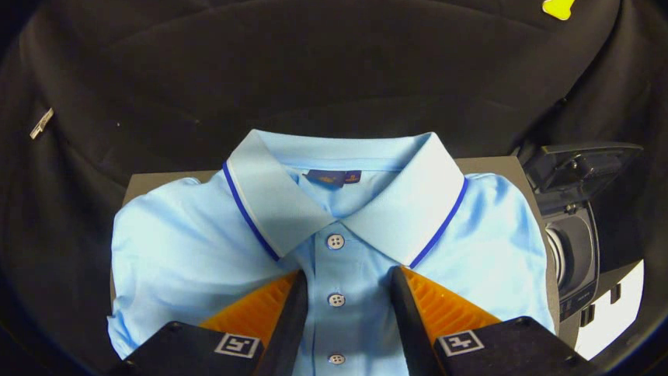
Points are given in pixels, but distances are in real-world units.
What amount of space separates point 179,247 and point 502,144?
3.971 feet

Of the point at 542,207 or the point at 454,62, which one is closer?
the point at 542,207

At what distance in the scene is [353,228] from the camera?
140mm

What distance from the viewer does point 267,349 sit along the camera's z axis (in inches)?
2.73

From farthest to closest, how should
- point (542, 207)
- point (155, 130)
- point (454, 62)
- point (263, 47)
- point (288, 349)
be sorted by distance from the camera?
point (155, 130)
point (454, 62)
point (263, 47)
point (542, 207)
point (288, 349)

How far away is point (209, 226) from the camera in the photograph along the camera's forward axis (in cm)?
15.2

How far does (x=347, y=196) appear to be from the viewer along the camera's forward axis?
0.550 ft

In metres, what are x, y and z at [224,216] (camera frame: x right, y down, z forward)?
(-0.073, 0.022, 0.157)

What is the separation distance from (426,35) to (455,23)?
0.275ft

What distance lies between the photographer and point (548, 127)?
0.80 meters

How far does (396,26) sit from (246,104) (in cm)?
43.7

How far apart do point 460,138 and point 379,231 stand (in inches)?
36.12

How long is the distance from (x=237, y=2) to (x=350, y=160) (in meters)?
0.46

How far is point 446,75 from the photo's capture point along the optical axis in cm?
58.6

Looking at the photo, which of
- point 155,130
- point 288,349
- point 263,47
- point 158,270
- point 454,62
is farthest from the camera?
point 155,130

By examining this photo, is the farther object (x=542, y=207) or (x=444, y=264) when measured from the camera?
(x=542, y=207)

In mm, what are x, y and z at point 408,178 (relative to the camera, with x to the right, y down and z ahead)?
(45, -7, 151)

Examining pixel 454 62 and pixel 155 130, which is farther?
pixel 155 130

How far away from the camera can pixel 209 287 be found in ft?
0.43

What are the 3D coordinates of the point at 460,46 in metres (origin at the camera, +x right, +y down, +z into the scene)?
(0.316, -0.408, 0.487)

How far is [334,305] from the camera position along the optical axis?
0.12 metres

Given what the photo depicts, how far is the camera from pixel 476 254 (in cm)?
13.5

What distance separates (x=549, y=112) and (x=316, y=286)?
118.1cm
